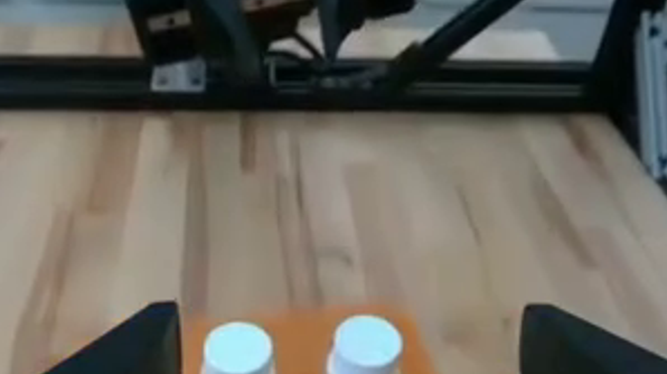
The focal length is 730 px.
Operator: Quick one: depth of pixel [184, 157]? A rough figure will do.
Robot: 0.62 metres
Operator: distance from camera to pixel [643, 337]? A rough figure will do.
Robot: 0.50 metres
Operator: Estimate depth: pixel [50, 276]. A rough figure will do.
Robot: 0.49 metres
